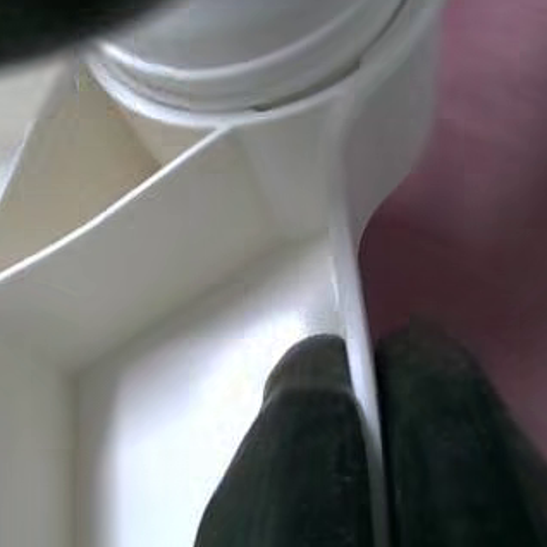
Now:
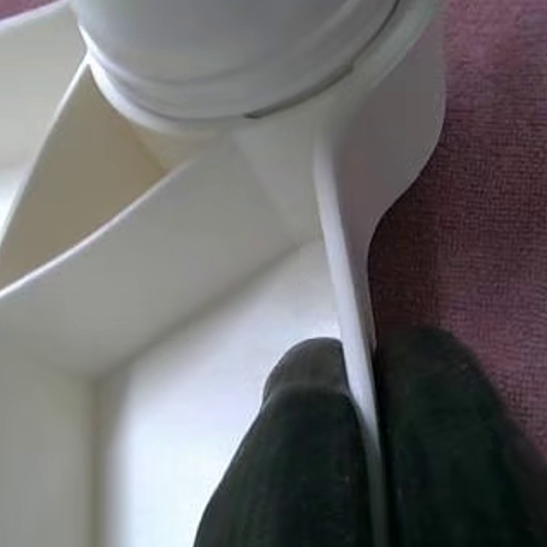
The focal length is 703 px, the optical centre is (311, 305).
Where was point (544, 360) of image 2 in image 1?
hidden
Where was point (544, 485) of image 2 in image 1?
on the gripper
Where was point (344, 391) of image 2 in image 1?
on the gripper
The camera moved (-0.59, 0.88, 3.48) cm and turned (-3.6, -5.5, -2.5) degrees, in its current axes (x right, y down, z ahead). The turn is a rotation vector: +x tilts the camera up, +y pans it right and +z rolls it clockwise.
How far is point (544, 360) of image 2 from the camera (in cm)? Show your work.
In image 1: hidden, so can't triangulate
Estimated depth ≈ 12.2 cm
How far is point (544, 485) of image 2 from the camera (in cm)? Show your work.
In image 1: it moves with the camera, so can't triangulate
Estimated depth ≈ 6.1 cm
